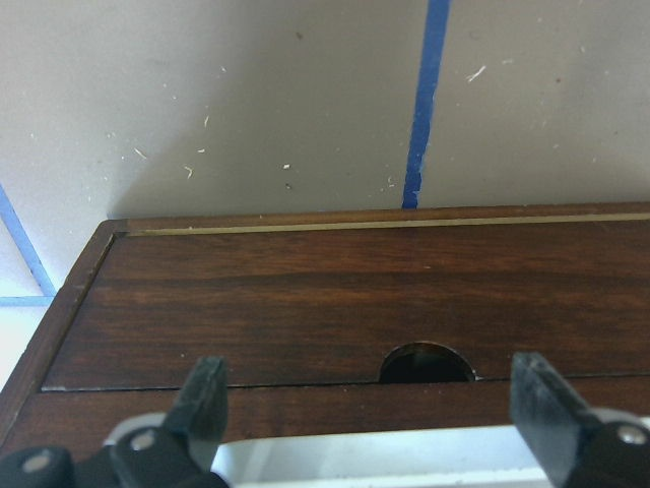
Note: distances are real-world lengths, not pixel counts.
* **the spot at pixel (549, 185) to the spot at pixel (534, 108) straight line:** 52 millimetres
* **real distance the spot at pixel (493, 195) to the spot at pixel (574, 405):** 184 millimetres
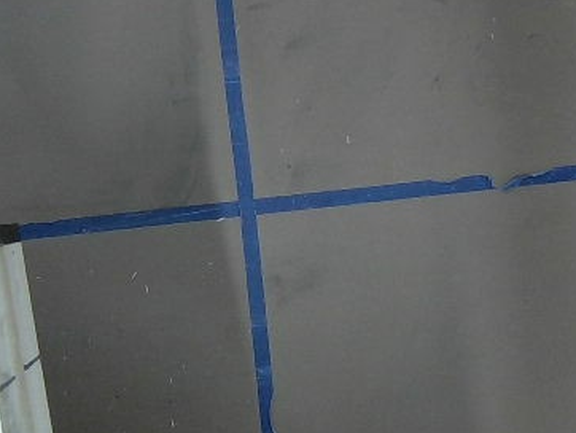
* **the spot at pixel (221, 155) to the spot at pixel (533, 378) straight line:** 246 millimetres
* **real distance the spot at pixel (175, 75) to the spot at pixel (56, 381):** 202 millimetres
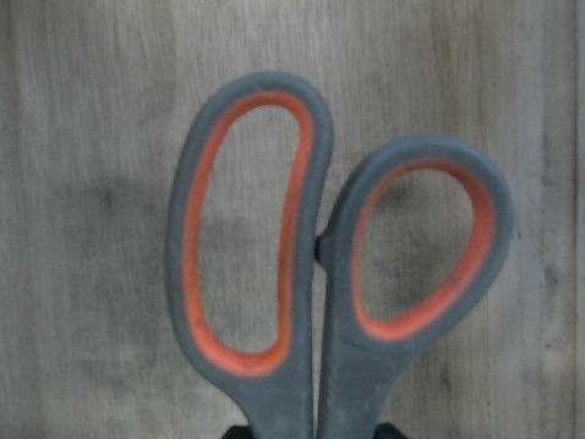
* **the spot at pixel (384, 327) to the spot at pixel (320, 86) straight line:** 91 millimetres
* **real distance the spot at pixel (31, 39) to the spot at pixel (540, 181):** 162 millimetres
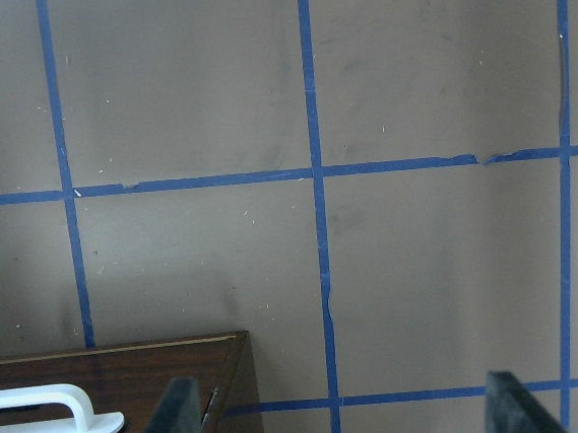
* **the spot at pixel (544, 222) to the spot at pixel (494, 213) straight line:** 51 millimetres
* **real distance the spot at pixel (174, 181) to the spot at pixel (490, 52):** 323 millimetres
